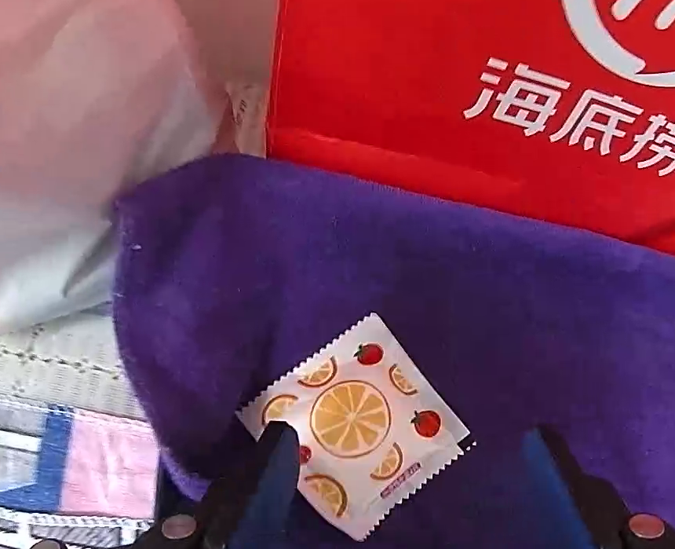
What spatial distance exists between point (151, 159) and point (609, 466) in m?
0.212

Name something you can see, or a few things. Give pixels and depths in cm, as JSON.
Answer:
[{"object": "purple towel", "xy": [499, 314], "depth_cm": 19.4}, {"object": "white logo", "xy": [578, 0], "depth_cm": 11.1}]

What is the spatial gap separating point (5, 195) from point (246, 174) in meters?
0.088

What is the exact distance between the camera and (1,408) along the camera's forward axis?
5.67 inches

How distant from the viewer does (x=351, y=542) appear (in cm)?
14.1

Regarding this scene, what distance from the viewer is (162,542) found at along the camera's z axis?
0.232 feet

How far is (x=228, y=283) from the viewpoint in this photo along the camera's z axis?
0.517 feet

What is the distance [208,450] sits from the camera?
0.408 ft

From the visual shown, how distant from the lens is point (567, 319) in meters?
0.200

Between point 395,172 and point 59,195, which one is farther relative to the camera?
point 395,172

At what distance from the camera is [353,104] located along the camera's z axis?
0.159m

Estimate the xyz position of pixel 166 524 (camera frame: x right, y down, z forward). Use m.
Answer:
(-0.033, 0.044, 0.075)

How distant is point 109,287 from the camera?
160 millimetres

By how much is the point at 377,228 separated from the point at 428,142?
38 mm

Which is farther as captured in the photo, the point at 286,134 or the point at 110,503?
the point at 286,134

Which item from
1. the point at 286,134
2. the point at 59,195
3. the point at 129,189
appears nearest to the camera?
the point at 59,195

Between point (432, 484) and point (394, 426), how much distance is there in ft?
0.082

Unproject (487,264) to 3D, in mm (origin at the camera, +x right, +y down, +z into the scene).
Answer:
(62, -5, 193)
